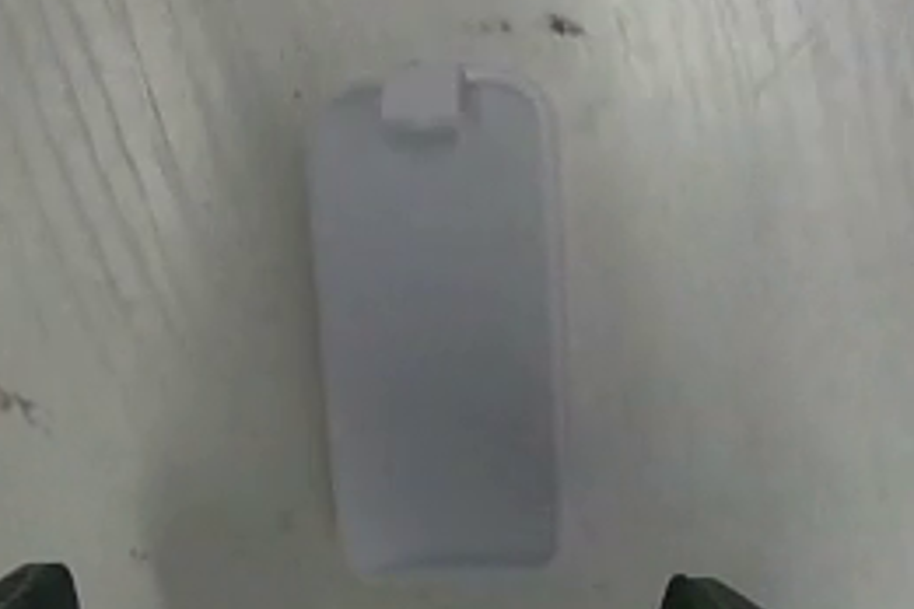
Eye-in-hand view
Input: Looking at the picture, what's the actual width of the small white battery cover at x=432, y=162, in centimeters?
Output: Roughly 2.8 centimeters.
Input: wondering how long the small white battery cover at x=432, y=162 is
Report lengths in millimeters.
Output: Roughly 60 millimeters.
